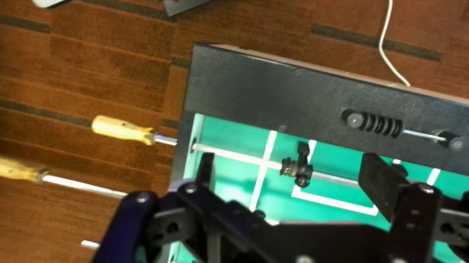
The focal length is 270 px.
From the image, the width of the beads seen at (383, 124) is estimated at 2.9 centimeters.
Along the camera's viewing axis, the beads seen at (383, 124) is 44.2 centimeters out.
